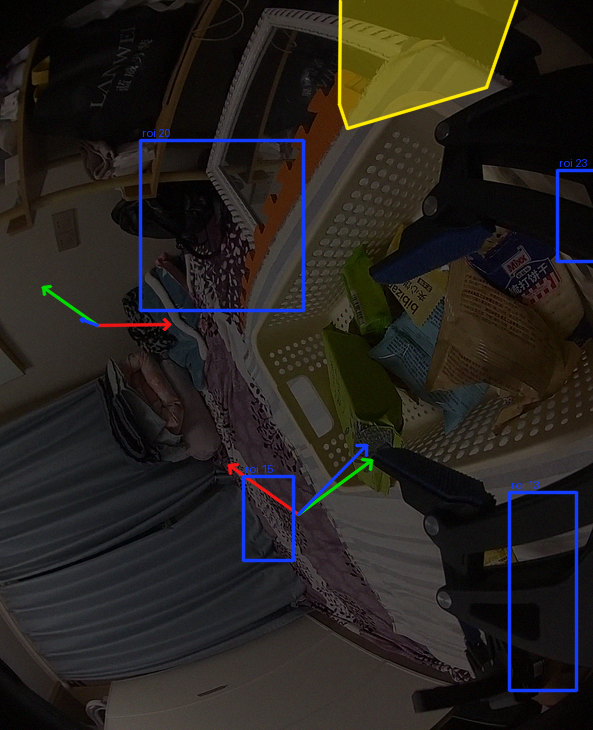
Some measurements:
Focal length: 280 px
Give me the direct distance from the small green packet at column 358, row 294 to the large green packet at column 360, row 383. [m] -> 0.071 meters
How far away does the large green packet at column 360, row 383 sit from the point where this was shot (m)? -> 0.203 meters
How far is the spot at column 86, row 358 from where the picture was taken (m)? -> 1.278 meters
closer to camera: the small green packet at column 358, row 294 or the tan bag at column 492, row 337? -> the tan bag
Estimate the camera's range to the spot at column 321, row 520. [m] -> 0.804 meters
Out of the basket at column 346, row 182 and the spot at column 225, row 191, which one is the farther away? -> the spot at column 225, row 191
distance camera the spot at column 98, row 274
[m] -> 0.897 meters
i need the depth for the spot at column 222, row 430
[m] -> 1.334 meters
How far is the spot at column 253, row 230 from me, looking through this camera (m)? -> 0.442 meters
